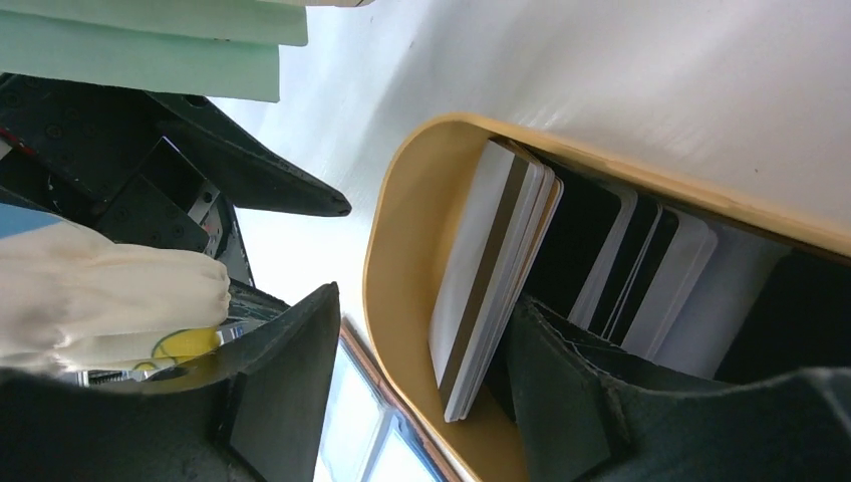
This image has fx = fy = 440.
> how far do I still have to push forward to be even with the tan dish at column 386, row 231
About 1.2 inches along the axis.
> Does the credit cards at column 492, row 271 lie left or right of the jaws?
It's right for the credit cards at column 492, row 271.
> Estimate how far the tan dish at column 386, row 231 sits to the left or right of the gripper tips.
From here, 0.5 inches to the left.
